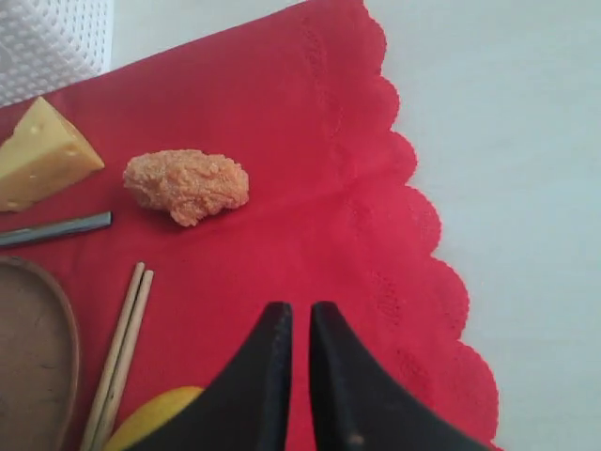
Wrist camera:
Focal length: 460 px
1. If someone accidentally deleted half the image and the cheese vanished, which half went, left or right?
left
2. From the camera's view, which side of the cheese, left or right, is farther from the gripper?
left
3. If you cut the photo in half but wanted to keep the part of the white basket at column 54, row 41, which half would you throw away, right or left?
right
